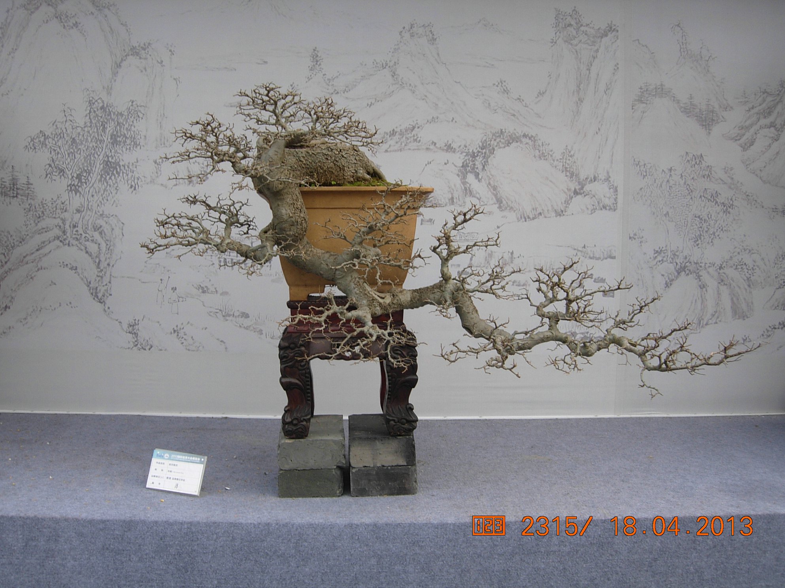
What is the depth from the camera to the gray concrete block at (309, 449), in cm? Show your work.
Edge pixels: (278, 442), (345, 442)
Real size parallel to the image plane ≈ 13.4 cm
Size in the image = 345 − 278 = 67 px
Focal length ≈ 820 px
Distance from the camera = focal length × real size ÷ size in the image = 820 × 13.4 ÷ 67 = 164.0 cm
